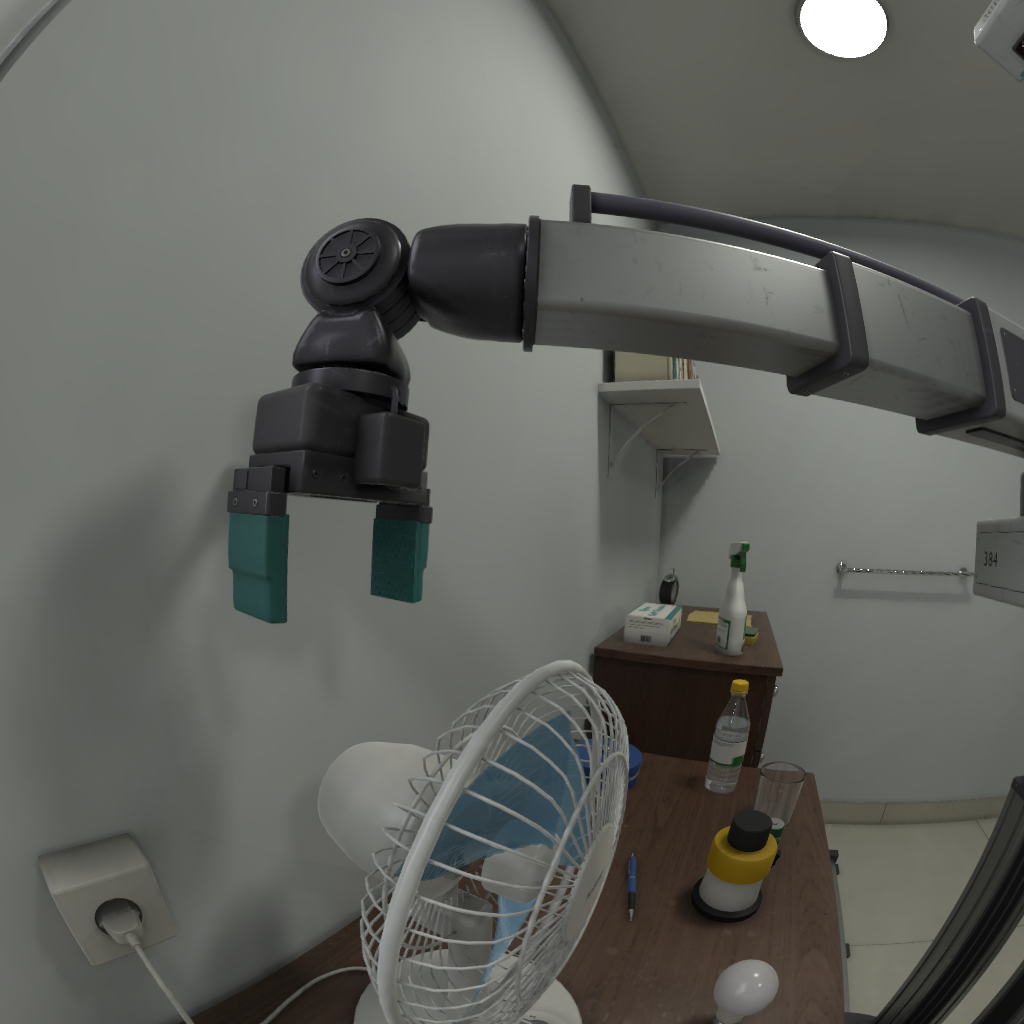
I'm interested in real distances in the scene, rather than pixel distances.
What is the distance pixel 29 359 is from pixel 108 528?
12.1 cm

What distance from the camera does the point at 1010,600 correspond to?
0.27 m

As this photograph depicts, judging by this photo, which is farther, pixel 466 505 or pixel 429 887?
pixel 466 505

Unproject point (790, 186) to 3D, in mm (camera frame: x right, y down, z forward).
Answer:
(1170, -1368, 1394)

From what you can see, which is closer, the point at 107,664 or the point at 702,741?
the point at 107,664

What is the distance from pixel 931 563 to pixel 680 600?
1087 millimetres

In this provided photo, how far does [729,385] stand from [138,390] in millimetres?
1945

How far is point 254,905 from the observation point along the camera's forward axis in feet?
0.93

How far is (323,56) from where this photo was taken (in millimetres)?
296

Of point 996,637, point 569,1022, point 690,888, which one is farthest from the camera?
point 996,637

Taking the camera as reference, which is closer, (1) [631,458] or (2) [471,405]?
(2) [471,405]

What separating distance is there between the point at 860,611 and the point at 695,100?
197.3 cm

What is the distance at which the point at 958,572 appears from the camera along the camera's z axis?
1200 mm

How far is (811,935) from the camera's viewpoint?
1.017ft

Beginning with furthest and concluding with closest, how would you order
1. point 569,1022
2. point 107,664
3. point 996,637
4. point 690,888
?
1. point 996,637
2. point 690,888
3. point 569,1022
4. point 107,664

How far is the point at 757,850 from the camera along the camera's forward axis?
39.3cm

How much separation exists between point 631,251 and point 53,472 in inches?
14.28

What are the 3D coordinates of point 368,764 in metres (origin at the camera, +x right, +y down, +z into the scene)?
(-0.093, 0.164, 0.265)

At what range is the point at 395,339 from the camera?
10.26 inches

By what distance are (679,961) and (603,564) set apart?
35.55 inches

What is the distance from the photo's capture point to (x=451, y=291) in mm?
227

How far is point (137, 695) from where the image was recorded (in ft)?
0.76

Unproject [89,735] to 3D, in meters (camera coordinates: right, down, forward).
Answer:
(-0.278, 0.147, 0.194)
